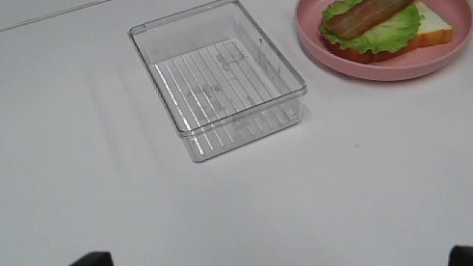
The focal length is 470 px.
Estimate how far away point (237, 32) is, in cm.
58.8
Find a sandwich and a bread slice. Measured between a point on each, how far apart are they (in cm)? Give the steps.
Sandwich: at (381, 24), depth ≈ 55.2 cm
Bread slice: at (433, 29), depth ≈ 54.8 cm
Difference across the image ≈ 6.0 cm
Depth difference = 55.2 - 54.8 = 0.4 cm
Distance = √(difference across the image² + depth difference²) = √(6.0² + 0.4²) = 6.0 cm
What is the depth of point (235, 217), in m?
0.425
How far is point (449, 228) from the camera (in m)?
0.407
